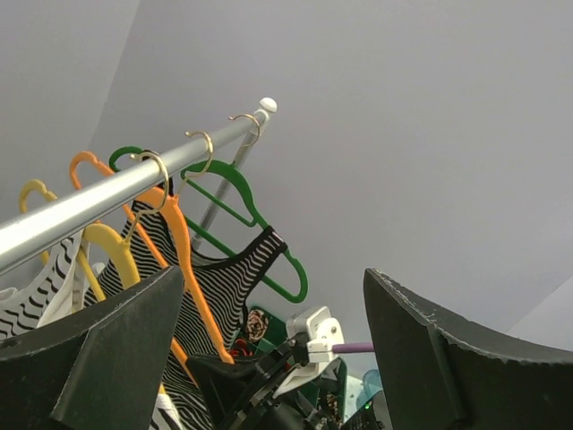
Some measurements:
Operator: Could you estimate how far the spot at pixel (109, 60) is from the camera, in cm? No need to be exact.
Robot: 64 cm.
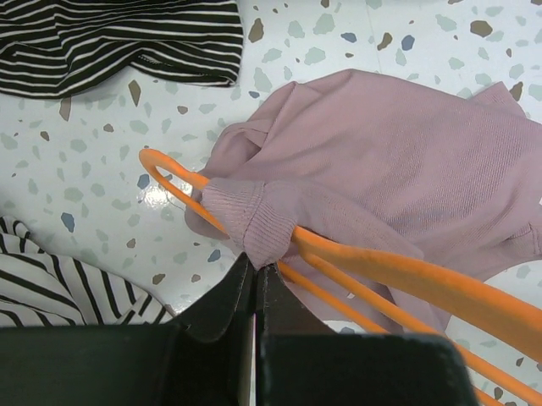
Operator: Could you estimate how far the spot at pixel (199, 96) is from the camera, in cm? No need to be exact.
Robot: 33 cm.
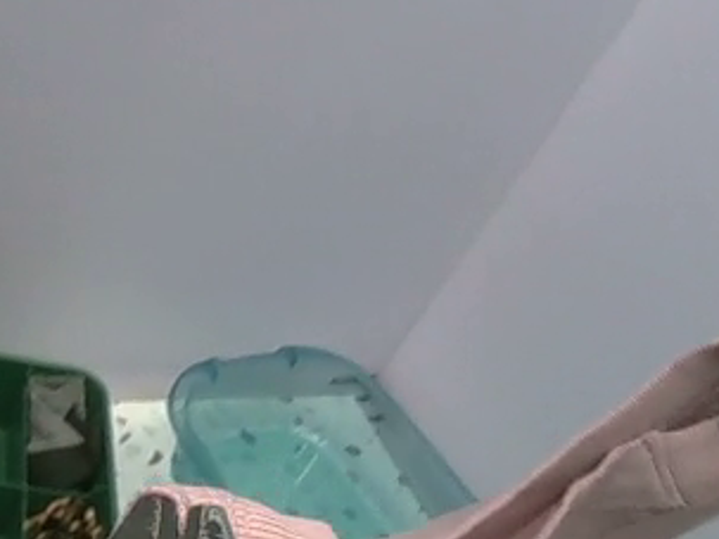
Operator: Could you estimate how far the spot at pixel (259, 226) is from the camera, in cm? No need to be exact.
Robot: 82 cm.
